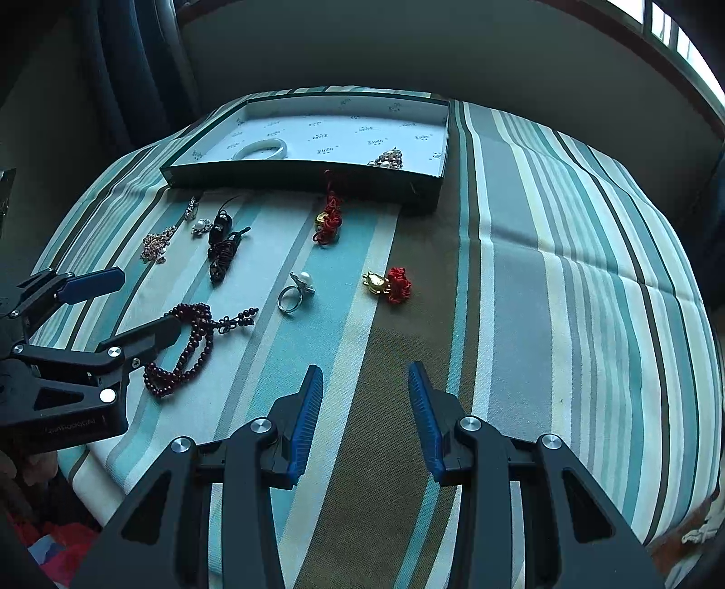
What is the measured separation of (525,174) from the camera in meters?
0.261

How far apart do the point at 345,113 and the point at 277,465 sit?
0.425 metres

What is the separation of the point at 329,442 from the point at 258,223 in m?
0.187

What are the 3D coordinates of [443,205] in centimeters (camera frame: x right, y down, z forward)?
(6.8, -8.7, 22.7)

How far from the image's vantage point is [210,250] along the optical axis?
206 millimetres

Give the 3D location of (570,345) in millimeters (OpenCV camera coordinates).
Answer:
(144, 30, 156)

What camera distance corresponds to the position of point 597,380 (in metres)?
0.141

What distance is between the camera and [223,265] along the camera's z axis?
0.194 m

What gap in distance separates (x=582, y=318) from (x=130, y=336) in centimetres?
29.0

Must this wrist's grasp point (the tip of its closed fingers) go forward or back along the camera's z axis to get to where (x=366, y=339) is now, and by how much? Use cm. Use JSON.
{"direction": "forward", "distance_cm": 3.9}

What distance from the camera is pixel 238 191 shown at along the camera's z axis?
0.827 feet

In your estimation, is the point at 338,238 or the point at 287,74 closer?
the point at 338,238

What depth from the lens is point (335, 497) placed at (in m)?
0.121

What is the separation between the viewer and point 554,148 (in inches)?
13.57

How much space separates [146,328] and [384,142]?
0.303 m

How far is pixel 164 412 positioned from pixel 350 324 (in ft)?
0.481

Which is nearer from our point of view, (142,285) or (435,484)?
(435,484)

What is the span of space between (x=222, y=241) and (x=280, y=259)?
0.064 m

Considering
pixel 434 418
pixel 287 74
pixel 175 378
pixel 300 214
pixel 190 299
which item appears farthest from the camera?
pixel 287 74

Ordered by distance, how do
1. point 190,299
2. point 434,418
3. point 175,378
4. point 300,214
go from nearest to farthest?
point 434,418, point 175,378, point 190,299, point 300,214

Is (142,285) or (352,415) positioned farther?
(142,285)

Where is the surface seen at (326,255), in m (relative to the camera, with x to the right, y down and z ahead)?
(-0.030, -0.036, 0.202)

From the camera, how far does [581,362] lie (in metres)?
0.149

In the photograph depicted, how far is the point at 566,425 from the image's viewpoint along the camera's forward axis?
0.130 metres

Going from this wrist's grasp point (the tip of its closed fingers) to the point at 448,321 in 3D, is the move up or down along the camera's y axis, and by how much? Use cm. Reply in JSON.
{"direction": "up", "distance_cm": 2.5}

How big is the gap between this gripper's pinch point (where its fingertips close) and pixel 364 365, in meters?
0.031

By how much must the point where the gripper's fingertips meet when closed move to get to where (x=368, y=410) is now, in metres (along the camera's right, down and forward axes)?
(0.000, 0.023, 0.017)
